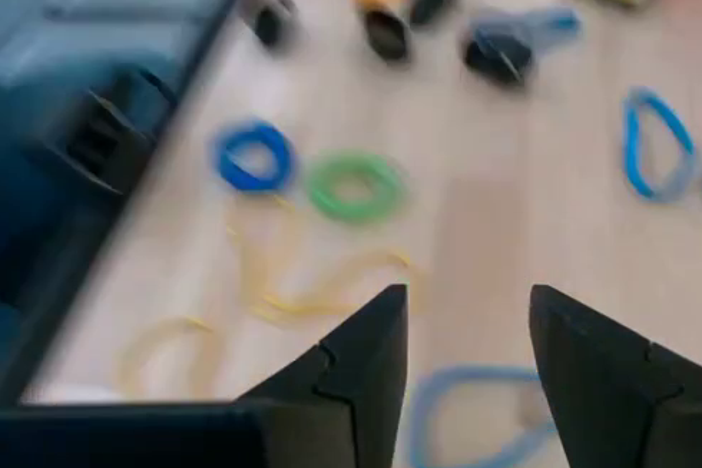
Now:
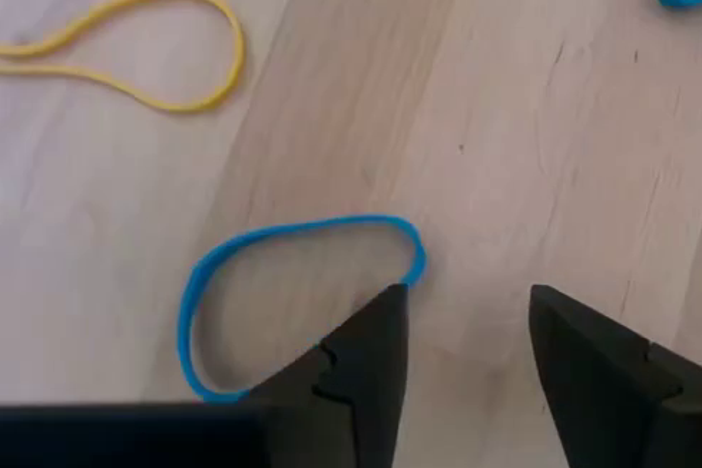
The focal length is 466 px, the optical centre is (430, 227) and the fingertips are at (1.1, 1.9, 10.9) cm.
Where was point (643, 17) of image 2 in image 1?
[638, 207]
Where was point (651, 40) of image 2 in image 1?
[647, 219]
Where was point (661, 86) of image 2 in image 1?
[664, 243]
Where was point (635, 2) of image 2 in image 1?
[629, 199]
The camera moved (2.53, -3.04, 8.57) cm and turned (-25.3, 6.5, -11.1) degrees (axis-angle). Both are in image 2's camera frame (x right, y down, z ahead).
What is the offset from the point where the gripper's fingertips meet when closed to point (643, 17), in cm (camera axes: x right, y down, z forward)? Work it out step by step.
Same point in image 1: (638, 207)
Lens distortion: small
Corrected for the turn = (638, 207) rotated by (25.3, -6.5, 11.1) degrees = (616, 30)
Parallax in x = 616 - 643 = -27 px
Pixels from centre = 616 - 430 = 186 px
Depth = (focal length * move right - pixels from centre * move ahead) / parallax = (466 * 2.53 - 186 * 8.57) / (-27) = (1178.98 - 1594.02) / (-27) = -415.04 / (-27) = 15.4 cm
Right of the camera = (x - centre x) * depth / focal length = (643 - 430) * 15.4 / 466 = 7.0 cm
Down from the camera = (y - centre y) * depth / focal length = (17 - 227) * 15.4 / 466 = -6.9 cm
Offset = (right, down, depth) - fingertips = (7.0, -6.9, 15.4) - (1.1, 1.9, 10.9) = (5.9, -8.8, 4.5) cm
Between the fingers? no
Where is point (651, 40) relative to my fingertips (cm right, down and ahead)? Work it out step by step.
Same point in image 1: (647, 219)
Lens distortion: small
Corrected for the turn = (647, 219) rotated by (25.3, -6.5, 11.1) degrees = (619, 45)
Parallax in x = 619 - 651 = -32 px
Pixels from centre = 619 - 430 = 189 px
Depth = (focal length * move right - pixels from centre * move ahead) / parallax = (466 * 2.53 - 189 * 8.57) / (-32) = (1178.98 - 1619.73) / (-32) = -440.75 / (-32) = 13.8 cm
Right of the camera = (x - centre x) * depth / focal length = (651 - 430) * 13.8 / 466 = 6.5 cm
Down from the camera = (y - centre y) * depth / focal length = (40 - 227) * 13.8 / 466 = -5.5 cm
Offset = (right, down, depth) - fingertips = (6.5, -5.5, 13.8) - (1.1, 1.9, 10.9) = (5.4, -7.4, 2.9) cm
Between the fingers? no
